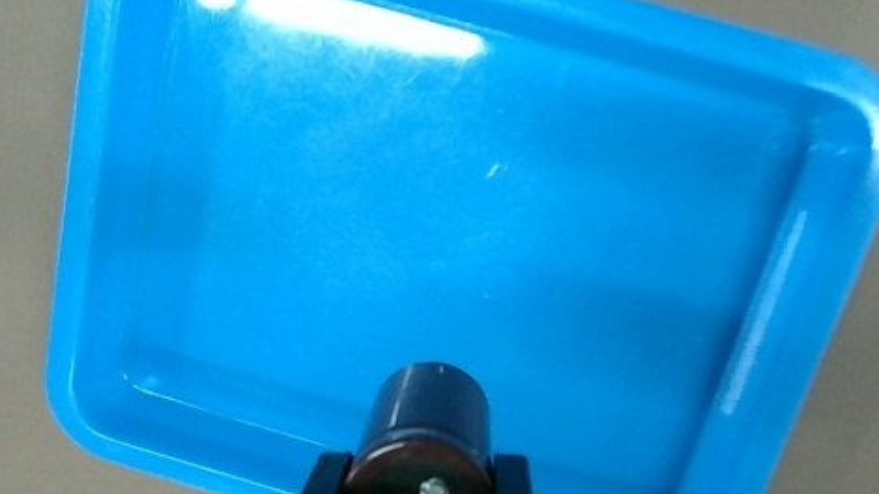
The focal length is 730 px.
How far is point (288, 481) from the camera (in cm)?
34.7
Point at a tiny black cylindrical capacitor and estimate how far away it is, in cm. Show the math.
Location: (419, 468)
Edges: (350, 469), (490, 469)
Span in the image = 490 - 350 = 140 px
True span ≈ 2.8 cm
Distance = focal length × true span / span in the image = 730 × 2.8 / 140 = 14.6 cm
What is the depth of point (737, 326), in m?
0.33
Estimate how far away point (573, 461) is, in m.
0.36
